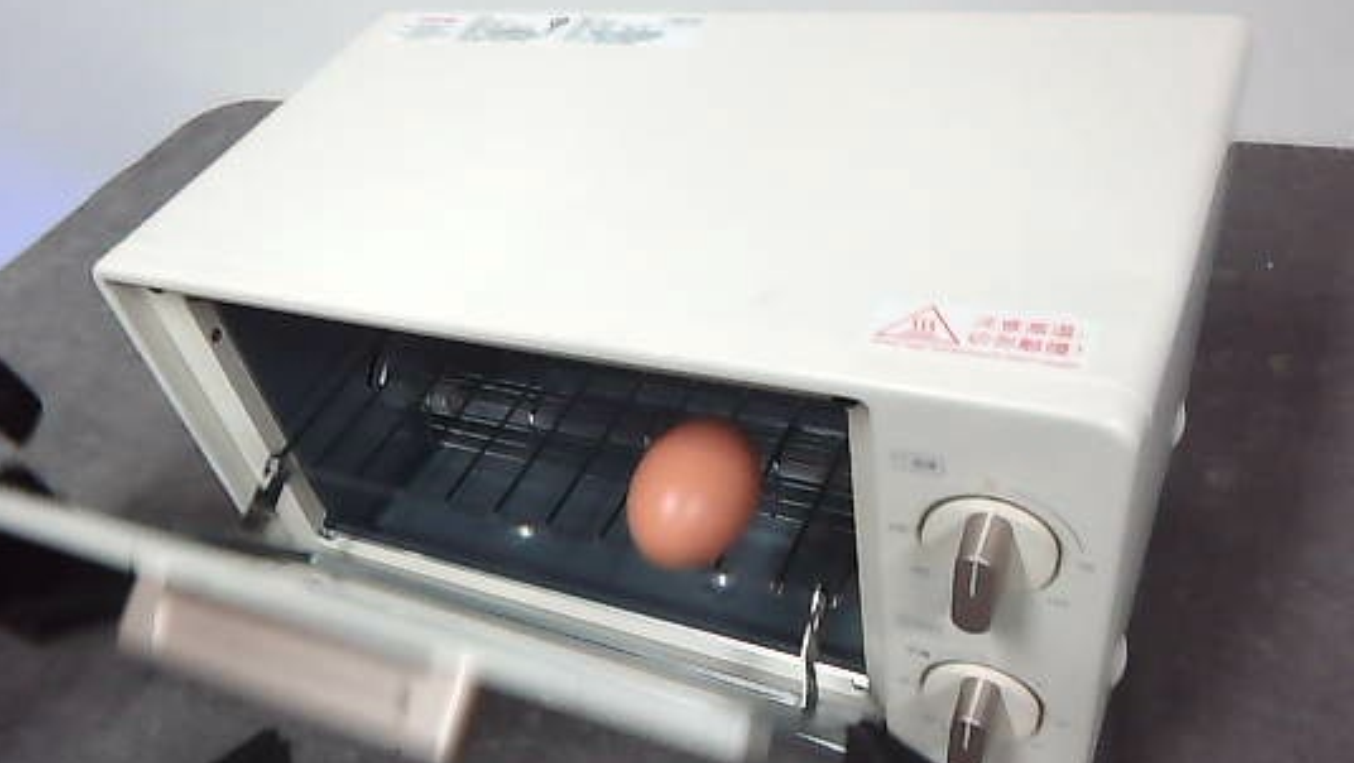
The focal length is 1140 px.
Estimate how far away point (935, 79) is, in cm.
38.4
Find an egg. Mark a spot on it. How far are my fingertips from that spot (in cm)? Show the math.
Where the fingertips would meet: at (574, 762), depth: about 12.3 cm
Egg: at (695, 491), depth: about 39.0 cm
Forward = object depth - fingertip depth = 39.0 - 12.3 = 26.7 cm
Right of the fingertips: about 4.4 cm
Down from the fingertips: about -2.9 cm
Straight-line distance = sqrt(forward^2 + right^2 + down^2) = sqrt(26.7^2 + 4.4^2 + (-2.9)^2) = 27.2 cm
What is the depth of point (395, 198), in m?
0.406
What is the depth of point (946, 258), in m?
0.316
